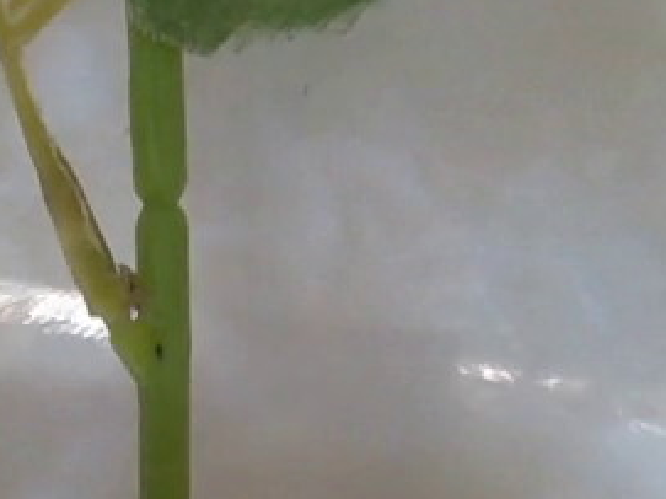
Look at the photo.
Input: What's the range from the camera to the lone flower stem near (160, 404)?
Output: ~4.4 in
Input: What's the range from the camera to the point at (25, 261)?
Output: ~5.0 in
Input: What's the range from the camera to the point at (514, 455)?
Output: ~5.2 in
